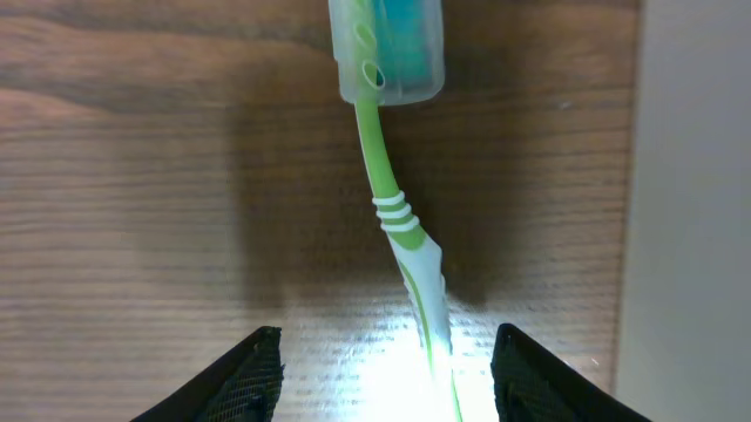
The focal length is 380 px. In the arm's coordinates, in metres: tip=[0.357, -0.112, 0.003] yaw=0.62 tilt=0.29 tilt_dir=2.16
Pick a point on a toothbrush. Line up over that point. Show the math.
Toothbrush: pixel (387, 31)
Spot straight below the gripper: (374, 322)
Offset right in the picture: about 0.003 m
Offset up in the picture: about 0.074 m
Picture right, in the arm's axes = (cos(yaw), sin(yaw)) = (cos(0.62), sin(0.62)) = (0.814, 0.581)
Picture up, in the arm's axes = (-sin(yaw), cos(yaw)) = (-0.581, 0.814)
Move = offset right * picture right + offset up * picture up = 0.003 * (0.814, 0.581) + 0.074 * (-0.581, 0.814) = (-0.041, 0.062) m
Target = tip + move = (0.357, -0.112) + (-0.041, 0.062) = (0.316, -0.050) m
Length of the move = sqrt((-0.041)^2 + 0.062^2) = 0.074 m
Lined up before moving (within 0.02 m)? 0.074 >= 0.02, so no
